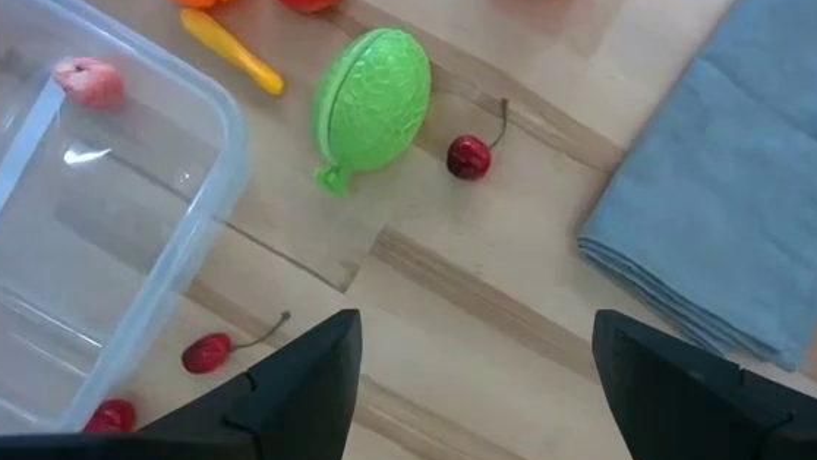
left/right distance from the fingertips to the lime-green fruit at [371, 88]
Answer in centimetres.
Left 4.5 cm.
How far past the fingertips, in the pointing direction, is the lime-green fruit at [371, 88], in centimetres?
Approx. 13.0 cm.
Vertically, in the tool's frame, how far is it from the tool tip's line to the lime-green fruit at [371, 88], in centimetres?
Up 4.8 cm.
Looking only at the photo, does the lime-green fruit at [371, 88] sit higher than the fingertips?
Yes.
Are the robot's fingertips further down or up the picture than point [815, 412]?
Up.
